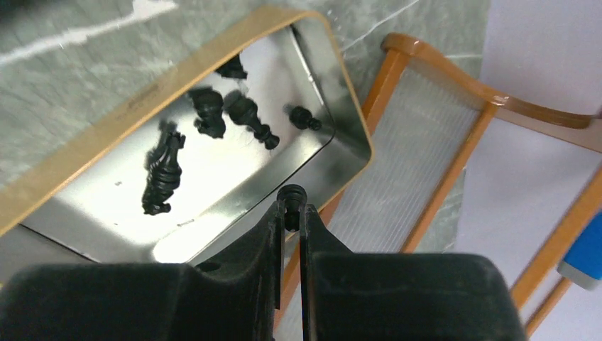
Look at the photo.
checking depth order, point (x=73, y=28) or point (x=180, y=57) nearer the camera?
point (x=73, y=28)
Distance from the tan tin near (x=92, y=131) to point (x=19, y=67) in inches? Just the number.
1.5
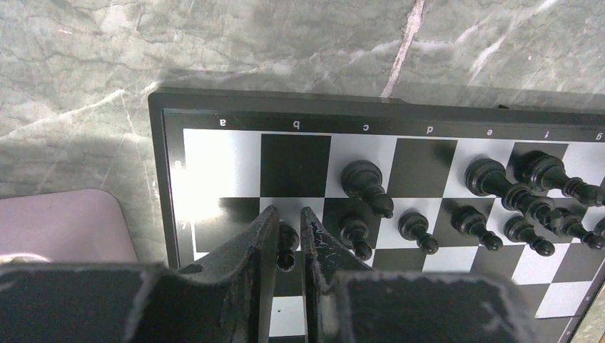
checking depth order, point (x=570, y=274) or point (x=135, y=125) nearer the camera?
point (x=135, y=125)
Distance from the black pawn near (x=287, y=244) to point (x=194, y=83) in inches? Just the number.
3.5
